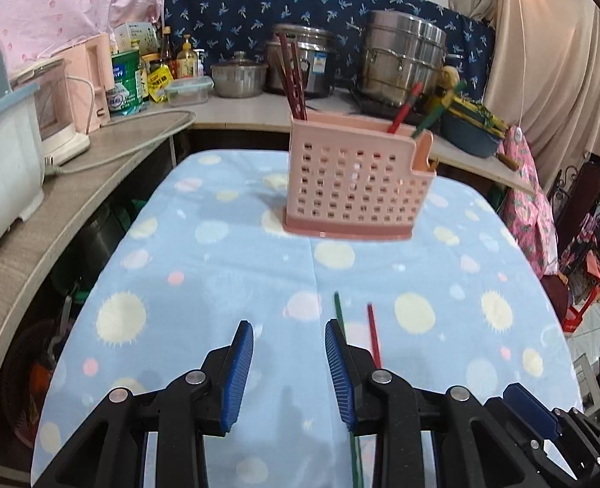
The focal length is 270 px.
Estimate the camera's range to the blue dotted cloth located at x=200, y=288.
266 mm
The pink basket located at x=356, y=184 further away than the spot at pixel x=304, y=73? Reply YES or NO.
NO
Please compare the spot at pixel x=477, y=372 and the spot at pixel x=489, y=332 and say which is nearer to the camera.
The spot at pixel x=477, y=372
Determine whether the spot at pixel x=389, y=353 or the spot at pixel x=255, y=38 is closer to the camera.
The spot at pixel x=389, y=353
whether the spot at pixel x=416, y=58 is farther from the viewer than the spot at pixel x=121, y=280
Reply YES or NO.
YES
